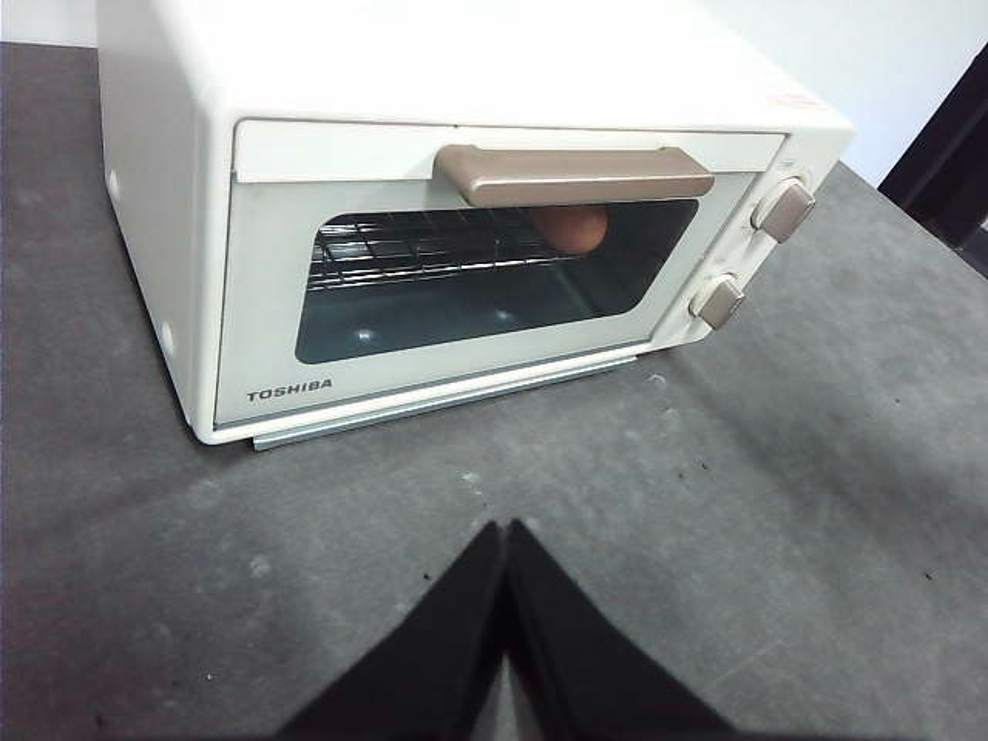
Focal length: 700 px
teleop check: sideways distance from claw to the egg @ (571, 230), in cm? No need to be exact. 3 centimetres to the right.
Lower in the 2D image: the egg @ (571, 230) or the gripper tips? The gripper tips.
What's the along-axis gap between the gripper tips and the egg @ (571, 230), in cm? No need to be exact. About 26 centimetres.
